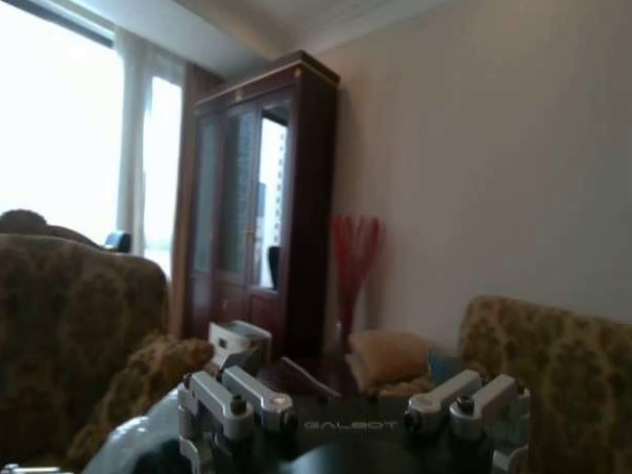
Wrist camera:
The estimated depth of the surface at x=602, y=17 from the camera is 1.59 m.
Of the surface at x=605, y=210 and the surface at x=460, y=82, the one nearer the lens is the surface at x=605, y=210.
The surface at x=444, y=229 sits 2.05 m from the camera.
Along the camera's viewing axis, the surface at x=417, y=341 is 1.84 m out.
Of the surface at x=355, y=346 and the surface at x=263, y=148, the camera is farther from the surface at x=263, y=148.
